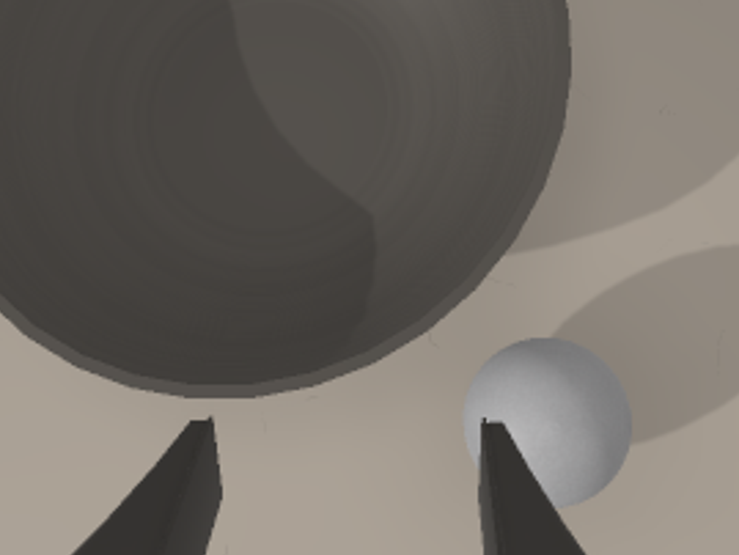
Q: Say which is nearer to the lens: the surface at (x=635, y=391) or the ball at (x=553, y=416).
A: the ball at (x=553, y=416)
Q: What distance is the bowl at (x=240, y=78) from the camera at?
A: about 23 centimetres
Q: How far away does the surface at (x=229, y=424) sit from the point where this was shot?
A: about 22 centimetres
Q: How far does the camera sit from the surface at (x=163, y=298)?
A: about 21 centimetres
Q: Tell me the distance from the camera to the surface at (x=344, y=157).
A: about 22 centimetres
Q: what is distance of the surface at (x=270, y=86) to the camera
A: about 23 centimetres
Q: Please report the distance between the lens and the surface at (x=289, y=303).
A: about 21 centimetres
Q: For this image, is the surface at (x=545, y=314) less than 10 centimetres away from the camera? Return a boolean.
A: false
